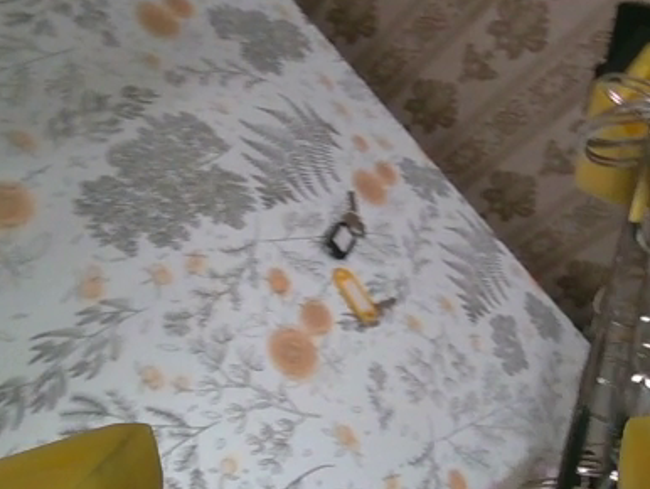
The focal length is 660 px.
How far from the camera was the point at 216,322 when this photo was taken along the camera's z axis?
1.434 ft

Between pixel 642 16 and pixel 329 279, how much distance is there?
346mm

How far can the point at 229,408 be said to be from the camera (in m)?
0.41

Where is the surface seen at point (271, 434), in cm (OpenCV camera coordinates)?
(-3.2, 11.8, 42.0)

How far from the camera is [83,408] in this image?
35.8cm

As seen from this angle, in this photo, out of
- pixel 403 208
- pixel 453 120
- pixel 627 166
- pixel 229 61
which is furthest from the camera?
pixel 453 120

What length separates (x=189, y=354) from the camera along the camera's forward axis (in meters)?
0.41

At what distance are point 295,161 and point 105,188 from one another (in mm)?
187

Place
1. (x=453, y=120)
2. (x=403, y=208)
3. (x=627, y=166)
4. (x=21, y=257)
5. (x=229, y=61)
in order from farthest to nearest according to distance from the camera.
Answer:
(x=453, y=120) → (x=403, y=208) → (x=229, y=61) → (x=21, y=257) → (x=627, y=166)

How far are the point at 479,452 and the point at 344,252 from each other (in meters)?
0.20

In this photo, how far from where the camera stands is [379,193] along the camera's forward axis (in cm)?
63.5

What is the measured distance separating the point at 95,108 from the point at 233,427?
0.783 ft

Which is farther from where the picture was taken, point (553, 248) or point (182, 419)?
point (553, 248)

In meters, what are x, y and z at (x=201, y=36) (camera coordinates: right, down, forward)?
(-0.110, -0.187, 0.589)

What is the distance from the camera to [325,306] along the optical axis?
508 mm

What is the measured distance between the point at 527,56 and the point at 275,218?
35.4 centimetres

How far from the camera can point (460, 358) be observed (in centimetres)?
57.7

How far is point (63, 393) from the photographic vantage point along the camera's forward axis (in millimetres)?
355

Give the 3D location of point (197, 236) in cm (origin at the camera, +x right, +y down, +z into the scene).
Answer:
(-8.7, -0.6, 46.6)

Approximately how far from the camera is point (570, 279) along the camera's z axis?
2.545 feet

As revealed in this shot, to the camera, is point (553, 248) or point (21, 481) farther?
point (553, 248)

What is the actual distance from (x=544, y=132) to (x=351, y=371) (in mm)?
384

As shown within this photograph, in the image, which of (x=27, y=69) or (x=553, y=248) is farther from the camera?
(x=553, y=248)
